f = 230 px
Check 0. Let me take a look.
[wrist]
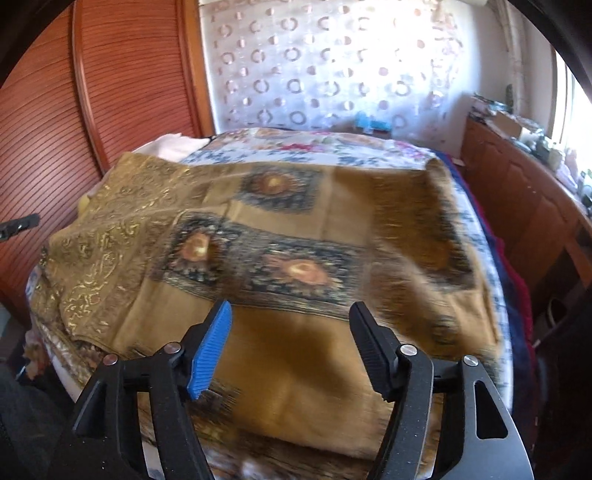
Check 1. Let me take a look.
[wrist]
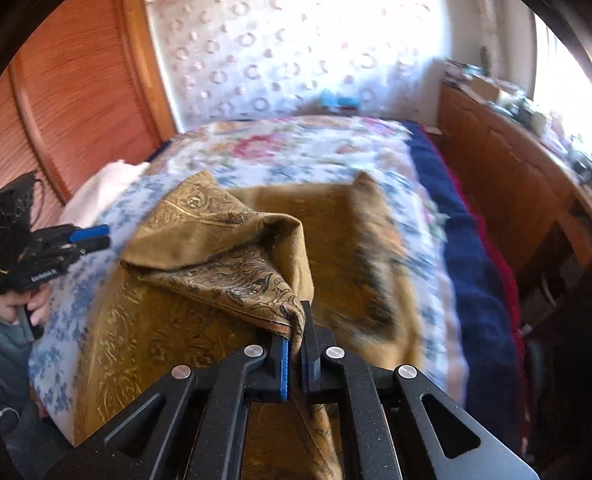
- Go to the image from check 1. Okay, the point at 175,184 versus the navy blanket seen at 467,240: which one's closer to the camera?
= point at 175,184
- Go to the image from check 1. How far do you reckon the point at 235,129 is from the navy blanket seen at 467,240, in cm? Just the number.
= 127.6
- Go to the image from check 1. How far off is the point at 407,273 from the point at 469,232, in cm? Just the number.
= 55.0
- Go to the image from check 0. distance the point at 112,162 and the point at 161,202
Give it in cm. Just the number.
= 78.4
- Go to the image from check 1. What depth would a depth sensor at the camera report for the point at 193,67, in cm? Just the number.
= 151.2
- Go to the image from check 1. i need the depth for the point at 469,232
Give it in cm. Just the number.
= 55.8
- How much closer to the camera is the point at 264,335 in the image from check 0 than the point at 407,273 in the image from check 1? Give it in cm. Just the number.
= 6.7
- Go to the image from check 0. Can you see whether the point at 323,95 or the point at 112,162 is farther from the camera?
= point at 323,95
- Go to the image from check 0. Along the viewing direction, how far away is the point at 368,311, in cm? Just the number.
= 9.8
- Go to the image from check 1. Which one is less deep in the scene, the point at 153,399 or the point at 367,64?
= point at 153,399
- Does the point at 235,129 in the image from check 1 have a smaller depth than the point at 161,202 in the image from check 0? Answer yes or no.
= No.
